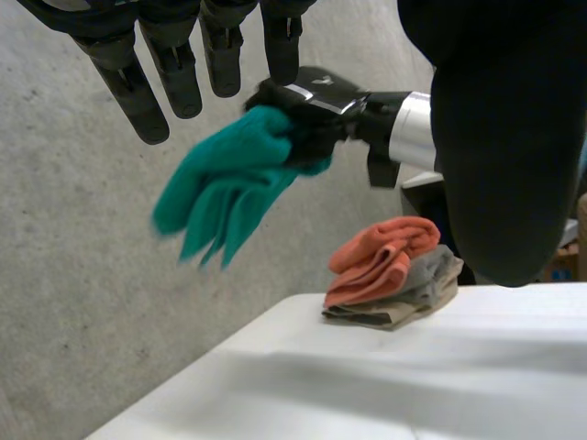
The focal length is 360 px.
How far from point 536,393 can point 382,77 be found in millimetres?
1689

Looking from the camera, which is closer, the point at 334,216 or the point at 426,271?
the point at 426,271

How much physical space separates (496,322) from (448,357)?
11.7cm

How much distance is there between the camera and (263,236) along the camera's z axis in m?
0.987

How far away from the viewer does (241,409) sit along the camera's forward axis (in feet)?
1.760

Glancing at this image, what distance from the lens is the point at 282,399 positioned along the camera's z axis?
0.529 m

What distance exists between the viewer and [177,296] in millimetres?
759

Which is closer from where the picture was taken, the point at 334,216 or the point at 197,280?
the point at 197,280

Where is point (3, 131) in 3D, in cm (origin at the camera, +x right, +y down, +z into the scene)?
(-46.1, -14.5, 56.5)

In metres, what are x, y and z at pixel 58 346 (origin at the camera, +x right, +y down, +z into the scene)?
(-0.384, 0.200, 0.581)

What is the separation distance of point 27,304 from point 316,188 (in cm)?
85.7

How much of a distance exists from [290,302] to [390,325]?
14.74 inches

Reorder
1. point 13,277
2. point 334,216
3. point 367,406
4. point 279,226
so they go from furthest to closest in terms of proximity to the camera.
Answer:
1. point 334,216
2. point 279,226
3. point 13,277
4. point 367,406

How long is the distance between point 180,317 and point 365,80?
1.353m

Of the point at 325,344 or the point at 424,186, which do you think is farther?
the point at 424,186

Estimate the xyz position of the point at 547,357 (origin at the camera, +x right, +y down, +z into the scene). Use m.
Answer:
(0.320, 0.170, 0.452)

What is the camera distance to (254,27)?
1.089 metres

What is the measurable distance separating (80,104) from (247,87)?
0.477 metres

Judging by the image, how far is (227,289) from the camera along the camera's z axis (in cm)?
86.6

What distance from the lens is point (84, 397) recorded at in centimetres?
59.9

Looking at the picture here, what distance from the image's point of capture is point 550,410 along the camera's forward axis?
37.2cm

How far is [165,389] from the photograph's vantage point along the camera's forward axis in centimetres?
68.0

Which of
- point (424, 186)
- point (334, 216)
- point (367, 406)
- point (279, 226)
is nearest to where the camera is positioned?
point (367, 406)
